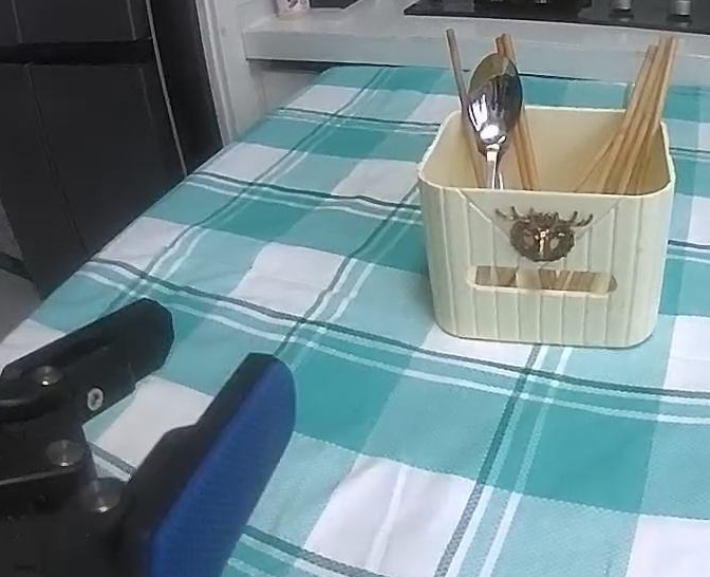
How far does the camera sit from pixel [464, 319] (m)?
0.439 m

Where along the depth axis is pixel [36, 455], counting from the camera (m)?
0.107 m

How far does pixel [47, 203] lie from the point of view of this shot (m)?
1.456 m

Pixel [703, 198] — depth (m)?
0.527 m

Can you measure pixel [360, 285] to pixel [464, 319] (m)?
0.105 m

